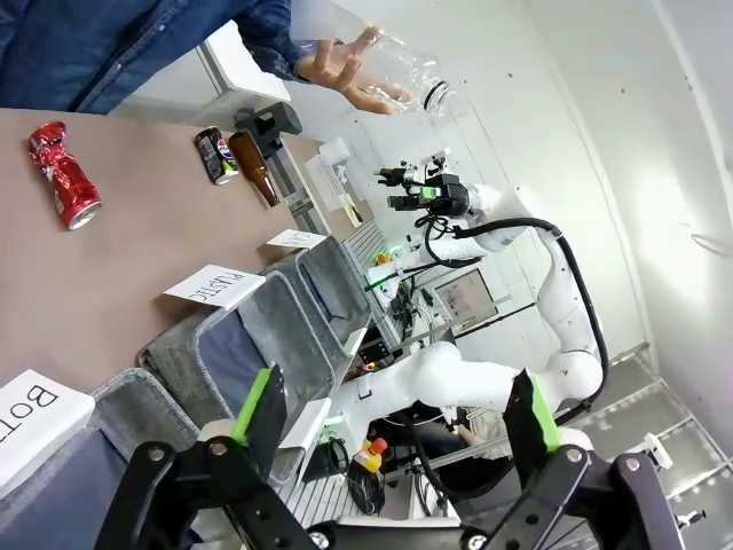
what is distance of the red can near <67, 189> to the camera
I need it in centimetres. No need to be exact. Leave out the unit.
38
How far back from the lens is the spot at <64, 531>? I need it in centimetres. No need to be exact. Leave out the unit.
25
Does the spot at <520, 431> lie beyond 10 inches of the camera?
No
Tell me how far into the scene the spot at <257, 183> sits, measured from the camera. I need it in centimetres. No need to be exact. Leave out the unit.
94
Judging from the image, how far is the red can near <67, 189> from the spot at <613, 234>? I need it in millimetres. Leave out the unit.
3836
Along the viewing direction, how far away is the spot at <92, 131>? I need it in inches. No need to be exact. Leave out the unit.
19
